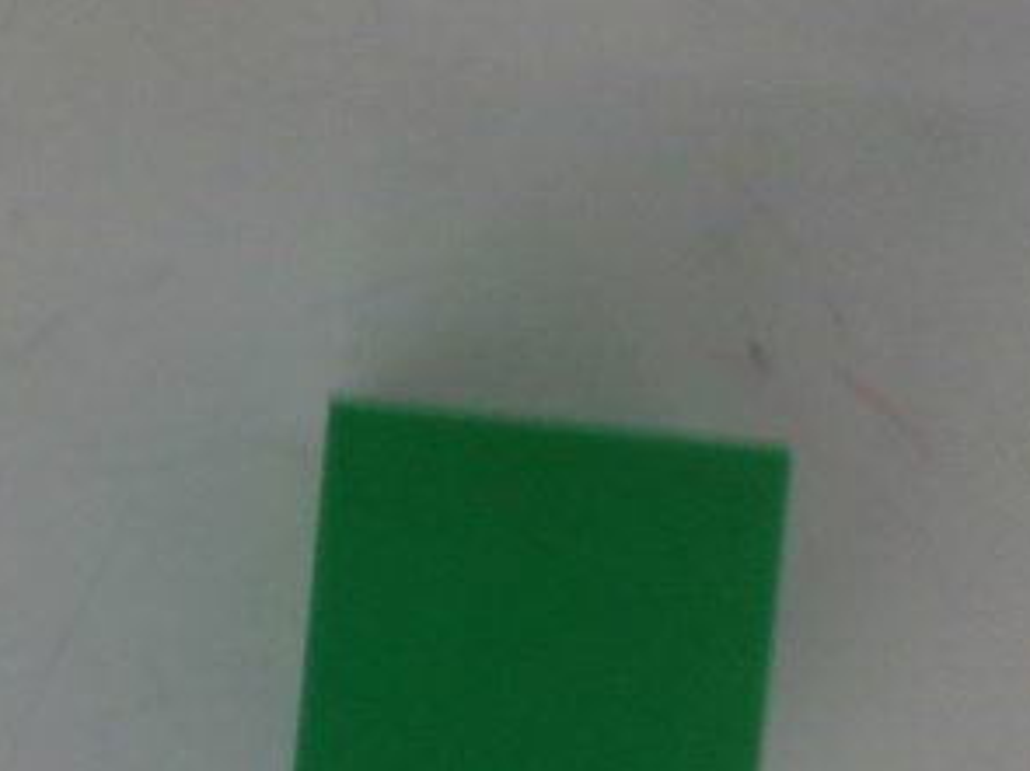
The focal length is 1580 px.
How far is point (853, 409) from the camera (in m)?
0.219
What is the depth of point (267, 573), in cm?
21.6
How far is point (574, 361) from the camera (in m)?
0.216
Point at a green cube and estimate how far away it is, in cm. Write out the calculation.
Position in the image: (539, 654)
Opposite edges: (308, 636), (771, 681)
Size in the image = sqrt((771 - 308)**2 + (681 - 636)**2) = 465 px
Real size ~ 5.3 cm
Depth = focal length * real size / size in the image = 1580 * 5.3 / 465 = 18.0 cm
